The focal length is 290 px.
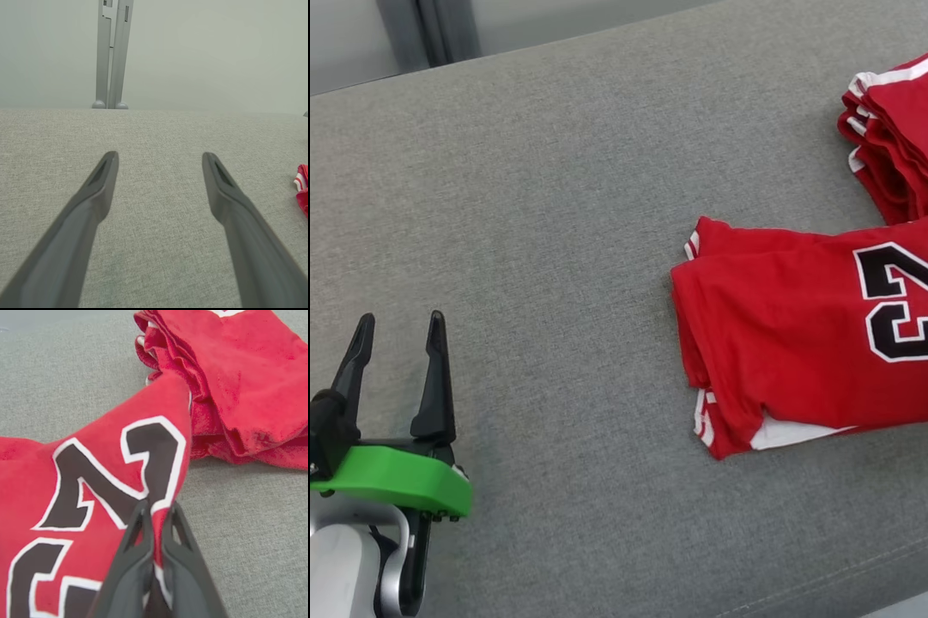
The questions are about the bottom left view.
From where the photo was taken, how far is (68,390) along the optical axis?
26.2 centimetres

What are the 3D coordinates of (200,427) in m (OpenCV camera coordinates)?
(0.027, -0.021, 0.168)

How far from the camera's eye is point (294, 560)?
0.17 metres

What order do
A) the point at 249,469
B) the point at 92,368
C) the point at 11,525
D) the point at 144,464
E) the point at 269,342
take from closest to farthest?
the point at 144,464 → the point at 11,525 → the point at 249,469 → the point at 269,342 → the point at 92,368

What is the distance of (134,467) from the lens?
0.11m

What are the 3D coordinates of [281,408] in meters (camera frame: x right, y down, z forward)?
(0.076, -0.033, 0.175)

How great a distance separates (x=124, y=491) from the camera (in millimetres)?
112

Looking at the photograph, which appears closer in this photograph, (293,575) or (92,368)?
(293,575)

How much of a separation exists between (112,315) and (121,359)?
108mm

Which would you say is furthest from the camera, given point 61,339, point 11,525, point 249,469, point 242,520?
point 61,339

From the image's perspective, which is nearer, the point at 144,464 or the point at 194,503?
the point at 144,464

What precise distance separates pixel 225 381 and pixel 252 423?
0.03 meters

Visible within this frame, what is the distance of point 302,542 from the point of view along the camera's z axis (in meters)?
0.17

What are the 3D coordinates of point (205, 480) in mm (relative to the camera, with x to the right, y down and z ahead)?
(36, 11, 200)

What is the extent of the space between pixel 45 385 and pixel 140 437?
0.19 m

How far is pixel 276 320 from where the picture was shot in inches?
10.61

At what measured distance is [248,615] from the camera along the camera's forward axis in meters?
0.15

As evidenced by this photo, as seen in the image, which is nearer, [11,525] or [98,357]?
[11,525]

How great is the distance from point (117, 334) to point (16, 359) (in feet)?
0.36

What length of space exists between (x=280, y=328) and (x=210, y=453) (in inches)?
6.19

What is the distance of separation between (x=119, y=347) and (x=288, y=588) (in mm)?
264

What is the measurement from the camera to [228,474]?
0.20 metres

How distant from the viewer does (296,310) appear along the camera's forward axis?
36.2cm
